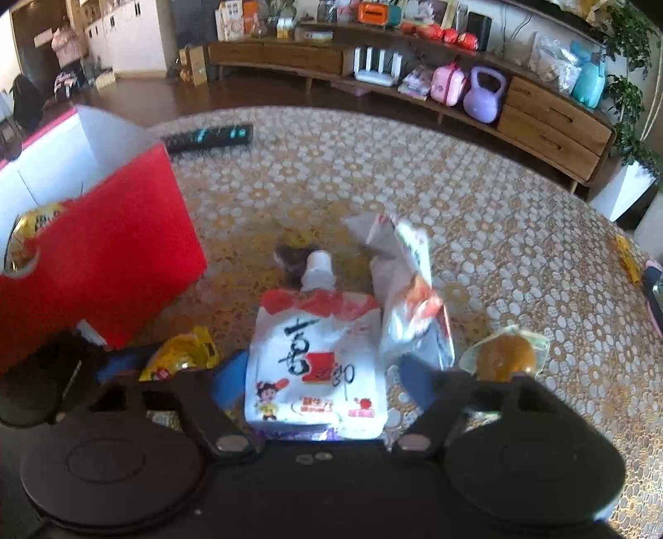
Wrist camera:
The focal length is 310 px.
Is the surface at (255, 109) nearer the camera than the red box at (103, 257) is? True or false? false
Range to the white drink pouch at (314, 365), in cm? Roughly is fine. 15cm
For this photo, is the surface at (197, 353) or the surface at (335, 83) closer to the camera? the surface at (197, 353)
Find out if the round brown snack at (505, 356) is farther than 8cm from the camera
True or false? true
The surface at (107, 229) vs the surface at (366, 40): is the first one nearer the camera? True or false? true
Measure how far the surface at (578, 225) and the red box at (103, 257) are from each other. In cm, please. Roughly is fine. 45cm
From where the camera stands, is the surface at (578, 225) or the surface at (122, 360) closer? the surface at (122, 360)
